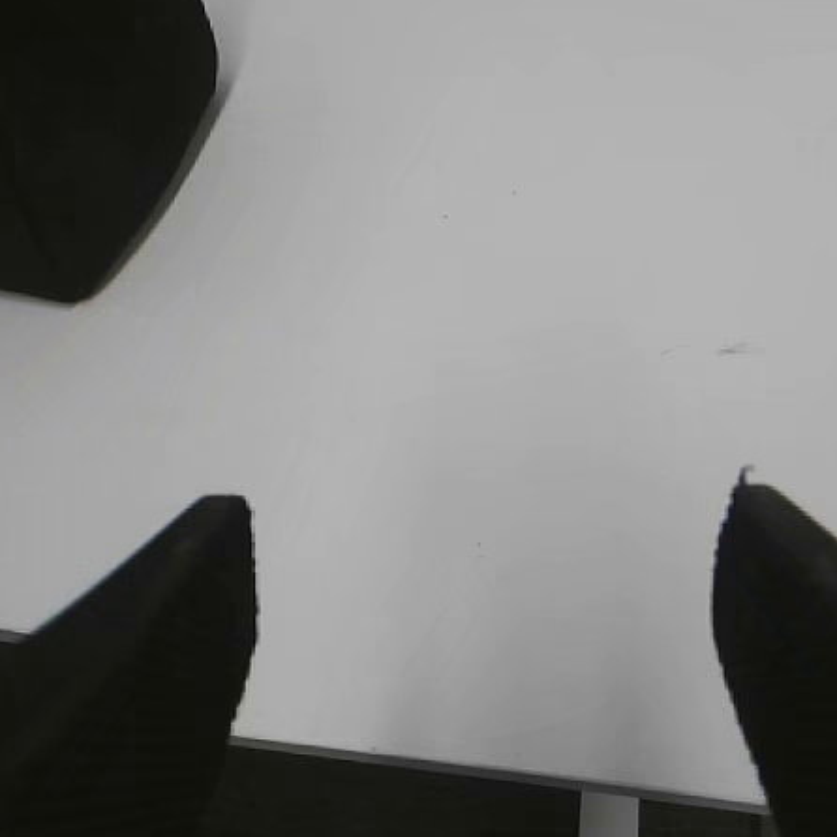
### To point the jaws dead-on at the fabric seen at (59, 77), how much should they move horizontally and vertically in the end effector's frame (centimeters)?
Jog 14.2cm left and 3.4cm up.

